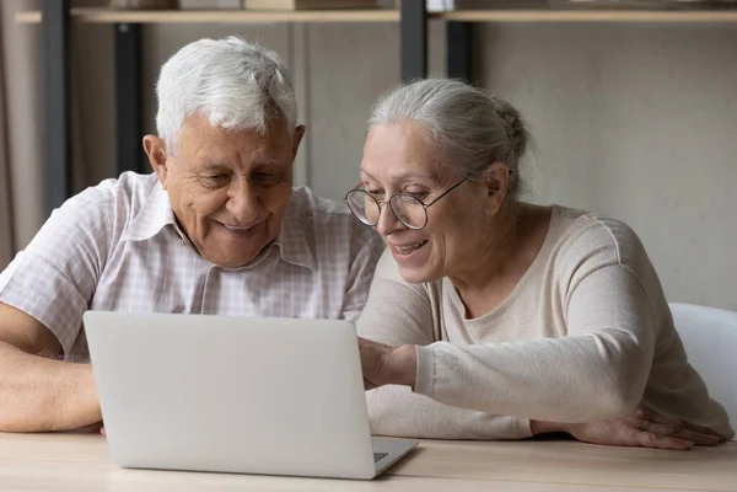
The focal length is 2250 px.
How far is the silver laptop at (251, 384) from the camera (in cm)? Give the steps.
Edges: (106, 433), (417, 443)
Real size ≈ 37.3 cm
Apparent size = sqrt((417 - 106)^2 + (443 - 433)^2) = 311 px
Depth = focal length * real size / apparent size = 2250 * 37.3 / 311 = 269.9 cm
